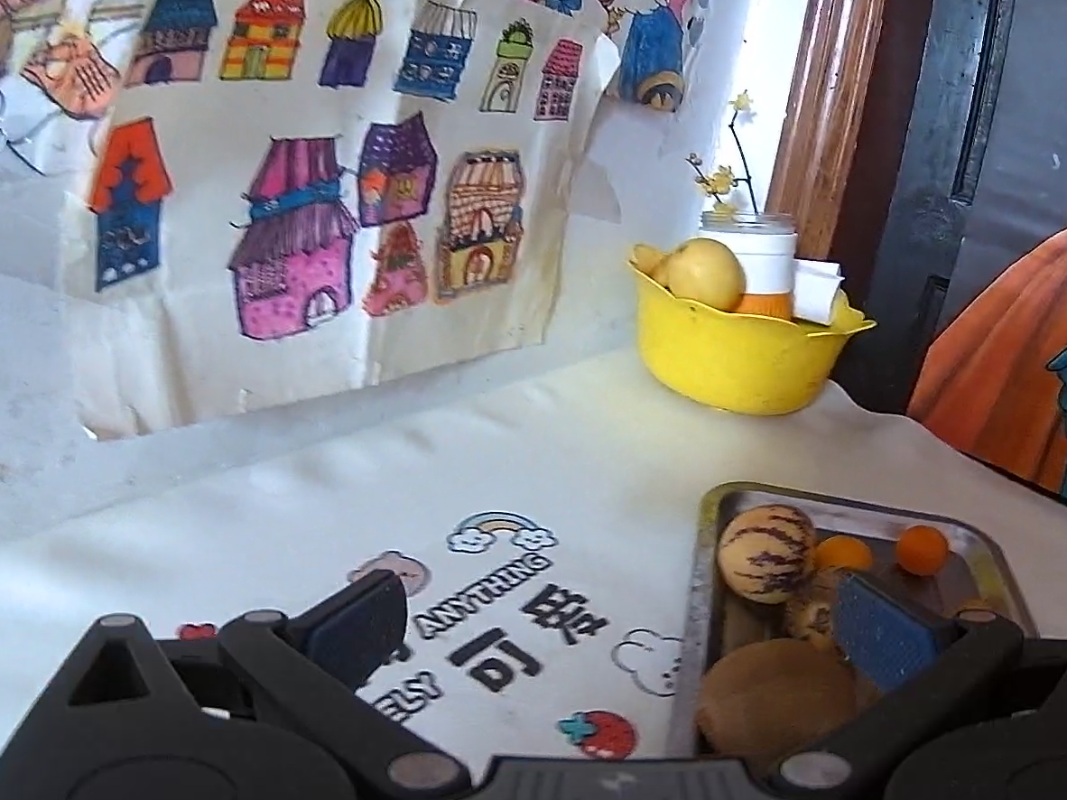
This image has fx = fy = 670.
The small orange at pixel 921,552 sits 0.367 metres from the camera.
Side to side, the width of the yellow fruit at pixel 700,270 is about 0.061 metres.
The yellow fruit at pixel 700,270 sits 0.471 metres from the camera.
